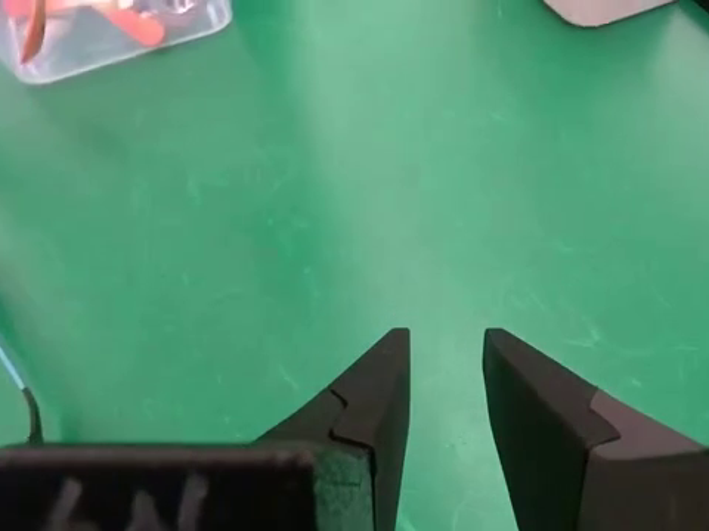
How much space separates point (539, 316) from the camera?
0.27 meters

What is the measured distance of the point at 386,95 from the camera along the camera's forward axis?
1.226 feet

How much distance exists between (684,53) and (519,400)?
429mm

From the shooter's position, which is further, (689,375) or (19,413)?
(19,413)

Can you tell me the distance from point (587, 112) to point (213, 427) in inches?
12.99

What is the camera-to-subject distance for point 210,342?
0.28 m

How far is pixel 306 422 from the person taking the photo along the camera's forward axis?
0.214ft

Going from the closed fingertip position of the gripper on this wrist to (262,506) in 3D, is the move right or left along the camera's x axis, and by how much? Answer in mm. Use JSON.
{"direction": "left", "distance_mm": 29}

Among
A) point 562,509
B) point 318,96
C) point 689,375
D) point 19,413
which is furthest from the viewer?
point 318,96

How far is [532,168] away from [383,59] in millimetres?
159

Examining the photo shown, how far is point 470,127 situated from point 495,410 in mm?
293

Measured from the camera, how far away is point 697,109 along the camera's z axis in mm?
338

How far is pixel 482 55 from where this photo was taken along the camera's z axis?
1.274 feet

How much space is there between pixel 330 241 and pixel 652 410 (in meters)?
0.21

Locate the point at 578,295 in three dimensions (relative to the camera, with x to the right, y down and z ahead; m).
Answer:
(0.133, 0.018, 0.273)

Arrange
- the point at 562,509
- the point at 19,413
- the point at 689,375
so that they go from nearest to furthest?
the point at 562,509, the point at 689,375, the point at 19,413

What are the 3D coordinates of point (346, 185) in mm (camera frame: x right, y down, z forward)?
(-4, -55, 331)

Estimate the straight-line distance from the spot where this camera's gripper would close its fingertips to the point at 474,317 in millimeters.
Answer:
173

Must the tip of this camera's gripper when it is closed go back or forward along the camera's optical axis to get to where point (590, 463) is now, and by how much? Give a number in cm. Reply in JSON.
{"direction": "back", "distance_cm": 5.2}

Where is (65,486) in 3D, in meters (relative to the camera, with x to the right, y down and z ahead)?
(-0.022, 0.017, 0.039)

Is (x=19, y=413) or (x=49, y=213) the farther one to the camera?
(x=49, y=213)

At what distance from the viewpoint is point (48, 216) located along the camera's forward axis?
1.125ft

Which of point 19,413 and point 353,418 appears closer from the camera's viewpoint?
point 353,418

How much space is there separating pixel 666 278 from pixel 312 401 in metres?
0.28

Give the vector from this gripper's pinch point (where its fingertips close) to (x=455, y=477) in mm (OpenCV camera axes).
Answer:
(28, 85, 124)

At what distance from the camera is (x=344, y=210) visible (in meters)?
0.32

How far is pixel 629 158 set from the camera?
1.052 ft
